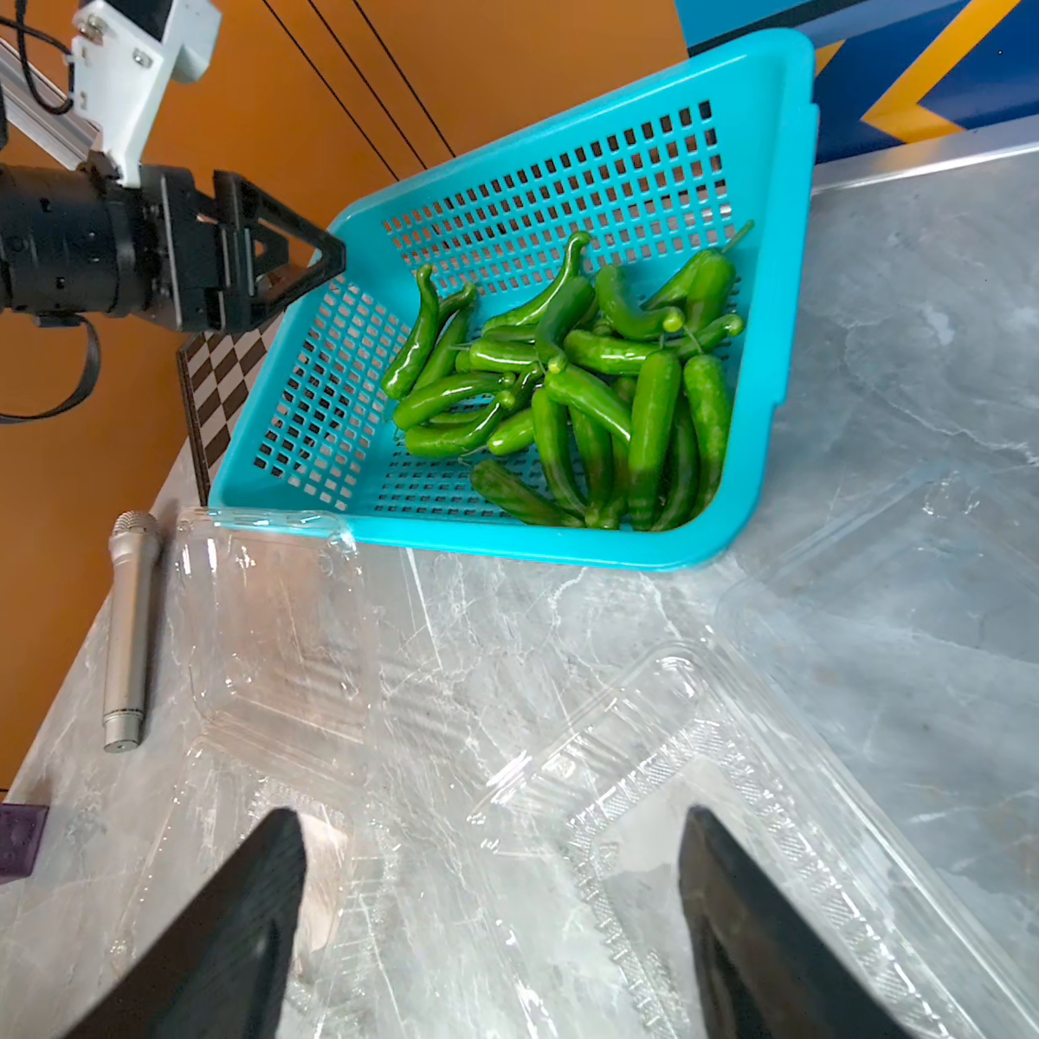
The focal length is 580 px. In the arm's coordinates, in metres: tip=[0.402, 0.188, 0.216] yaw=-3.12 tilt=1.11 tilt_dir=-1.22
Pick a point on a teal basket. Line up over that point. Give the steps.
Teal basket: pixel (686, 157)
Where the gripper would land: (750, 872)
Gap right in the image: about 0.051 m (measured in the arm's xy plane; from this camera angle, the point appears left of the landing spot)
Gap up in the image: about 0.329 m
Image right, in the arm's axes = (cos(yaw), sin(yaw)) = (cos(-3.12), sin(-3.12)) = (-1.000, -0.022)
Image up, in the arm's axes = (-sin(yaw), cos(yaw)) = (0.022, -1.000)
Move = gap right * image right + gap up * image up = 0.051 * (-1.000, -0.022) + 0.329 * (0.022, -1.000) = (-0.044, -0.330) m
New position = tip + move = (0.402, 0.188) + (-0.044, -0.330) = (0.358, -0.142) m
Length of the move = sqrt((-0.044)^2 + (-0.330)^2) = 0.333 m
Lined up already (within 0.02 m)? 0.333 >= 0.02, so no
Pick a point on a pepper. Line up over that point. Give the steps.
Pepper: pixel (495, 481)
Where the gripper would land: (750, 872)
Gap right in the image: about -0.105 m
Gap up in the image: about 0.199 m
Image right, in the arm's axes = (cos(yaw), sin(yaw)) = (cos(-3.12), sin(-3.12)) = (-1.000, -0.022)
Image up, in the arm's axes = (-sin(yaw), cos(yaw)) = (0.022, -1.000)
Move = gap right * image right + gap up * image up = -0.105 * (-1.000, -0.022) + 0.199 * (0.022, -1.000) = (0.109, -0.197) m
New position = tip + move = (0.402, 0.188) + (0.109, -0.197) = (0.511, -0.009) m
Length of the move = sqrt(0.109^2 + (-0.197)^2) = 0.225 m
Lined up already (within 0.02 m)? 0.225 >= 0.02, so no
